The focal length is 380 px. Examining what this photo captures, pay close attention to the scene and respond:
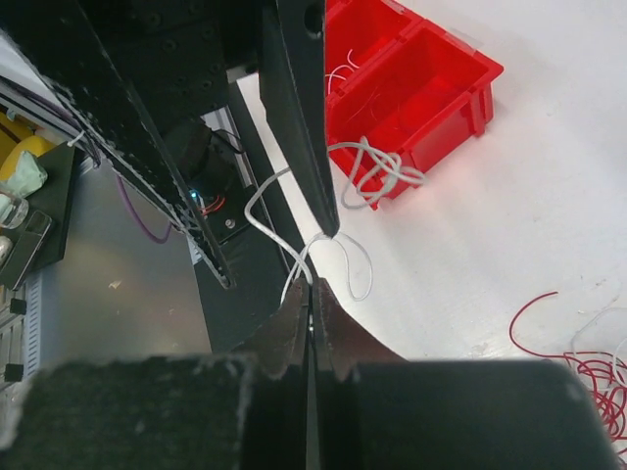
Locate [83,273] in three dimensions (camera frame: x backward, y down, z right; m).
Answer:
(-0.660, 0.058, -0.402)

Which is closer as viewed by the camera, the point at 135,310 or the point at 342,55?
the point at 342,55

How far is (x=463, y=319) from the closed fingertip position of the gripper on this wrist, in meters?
0.268

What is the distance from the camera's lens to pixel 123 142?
11.7 centimetres

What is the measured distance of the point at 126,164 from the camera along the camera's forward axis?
4.89 inches

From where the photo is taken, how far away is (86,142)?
2.479 ft

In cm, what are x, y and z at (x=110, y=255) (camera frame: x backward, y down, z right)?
(-64.5, 2.5, -34.7)

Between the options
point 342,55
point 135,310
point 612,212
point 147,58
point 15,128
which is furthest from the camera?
point 15,128

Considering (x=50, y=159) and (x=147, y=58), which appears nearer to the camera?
(x=147, y=58)

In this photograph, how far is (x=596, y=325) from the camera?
1.048 feet

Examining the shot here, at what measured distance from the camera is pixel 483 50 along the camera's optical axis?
0.463 meters

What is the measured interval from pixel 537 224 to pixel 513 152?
86 millimetres

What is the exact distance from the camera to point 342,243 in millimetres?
457

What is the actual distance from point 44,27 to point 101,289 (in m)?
0.615

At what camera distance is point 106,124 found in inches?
4.45

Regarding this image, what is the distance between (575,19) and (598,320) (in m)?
0.337

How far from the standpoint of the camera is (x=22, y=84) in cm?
64.4

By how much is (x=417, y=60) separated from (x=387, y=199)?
0.544ft

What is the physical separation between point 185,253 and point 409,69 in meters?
0.394

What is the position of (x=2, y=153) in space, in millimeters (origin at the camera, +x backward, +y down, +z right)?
(-2257, -519, -1863)

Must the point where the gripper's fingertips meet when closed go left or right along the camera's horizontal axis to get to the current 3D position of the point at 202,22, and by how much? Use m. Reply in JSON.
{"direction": "left", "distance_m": 0.039}

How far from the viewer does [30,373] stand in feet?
2.061

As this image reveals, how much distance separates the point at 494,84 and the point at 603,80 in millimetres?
104

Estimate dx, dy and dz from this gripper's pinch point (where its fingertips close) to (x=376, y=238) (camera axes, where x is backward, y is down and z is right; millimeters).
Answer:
(-290, -20, 73)

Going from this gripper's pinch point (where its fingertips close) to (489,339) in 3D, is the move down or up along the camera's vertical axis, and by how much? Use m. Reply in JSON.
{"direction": "down", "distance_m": 0.074}

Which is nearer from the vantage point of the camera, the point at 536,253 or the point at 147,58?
the point at 147,58

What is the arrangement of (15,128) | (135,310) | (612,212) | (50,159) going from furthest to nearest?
(15,128), (50,159), (135,310), (612,212)
